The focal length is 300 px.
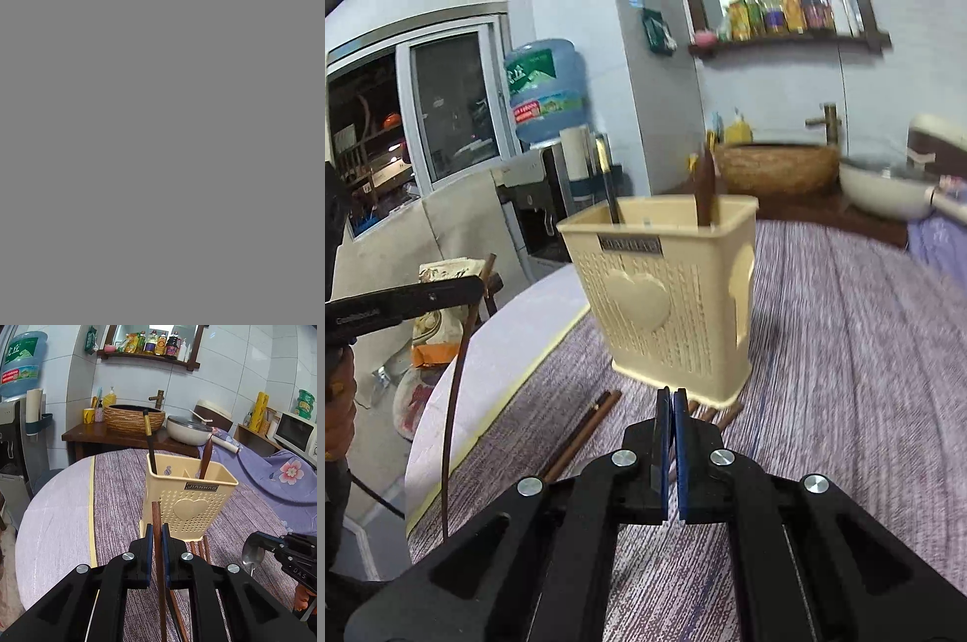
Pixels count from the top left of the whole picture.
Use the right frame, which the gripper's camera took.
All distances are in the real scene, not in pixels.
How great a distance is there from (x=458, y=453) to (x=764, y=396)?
0.30 metres

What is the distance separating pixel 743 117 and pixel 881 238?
0.77m

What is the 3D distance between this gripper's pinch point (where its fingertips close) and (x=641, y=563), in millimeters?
124

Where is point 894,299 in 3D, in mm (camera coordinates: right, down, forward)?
(319, -28, 296)

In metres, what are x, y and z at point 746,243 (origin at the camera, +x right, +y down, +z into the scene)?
(0.064, -0.050, 0.183)

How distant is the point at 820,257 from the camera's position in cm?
41.6

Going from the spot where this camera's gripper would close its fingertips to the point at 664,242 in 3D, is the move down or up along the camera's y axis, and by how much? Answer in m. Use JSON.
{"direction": "up", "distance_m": 0.082}

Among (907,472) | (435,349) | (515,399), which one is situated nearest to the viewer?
(907,472)

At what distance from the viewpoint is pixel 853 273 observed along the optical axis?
14.30 inches

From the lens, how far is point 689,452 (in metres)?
0.09

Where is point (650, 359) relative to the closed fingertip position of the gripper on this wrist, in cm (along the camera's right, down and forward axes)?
(-0.7, -0.1, 13.6)

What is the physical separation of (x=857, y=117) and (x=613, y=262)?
42.60 inches

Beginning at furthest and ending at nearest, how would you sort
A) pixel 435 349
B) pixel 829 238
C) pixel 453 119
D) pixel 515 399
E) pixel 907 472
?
pixel 453 119
pixel 435 349
pixel 829 238
pixel 515 399
pixel 907 472

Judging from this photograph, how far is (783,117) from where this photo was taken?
855 mm

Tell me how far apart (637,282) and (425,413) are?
33.1 centimetres

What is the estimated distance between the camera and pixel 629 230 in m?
0.18

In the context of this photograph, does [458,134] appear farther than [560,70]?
Yes

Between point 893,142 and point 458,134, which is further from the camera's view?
point 458,134

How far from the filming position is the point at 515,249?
3.835ft

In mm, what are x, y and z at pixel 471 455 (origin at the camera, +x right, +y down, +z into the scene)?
(-176, 132, 245)

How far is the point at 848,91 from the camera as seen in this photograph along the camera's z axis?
2.069 feet

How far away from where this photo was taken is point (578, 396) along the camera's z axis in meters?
0.29

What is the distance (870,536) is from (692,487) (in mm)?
49

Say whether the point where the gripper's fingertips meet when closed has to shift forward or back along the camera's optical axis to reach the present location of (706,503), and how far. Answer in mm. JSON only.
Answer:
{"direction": "back", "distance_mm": 63}

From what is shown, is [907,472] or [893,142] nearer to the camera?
[907,472]

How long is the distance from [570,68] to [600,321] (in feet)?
3.31

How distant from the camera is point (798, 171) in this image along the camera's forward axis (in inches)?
24.79
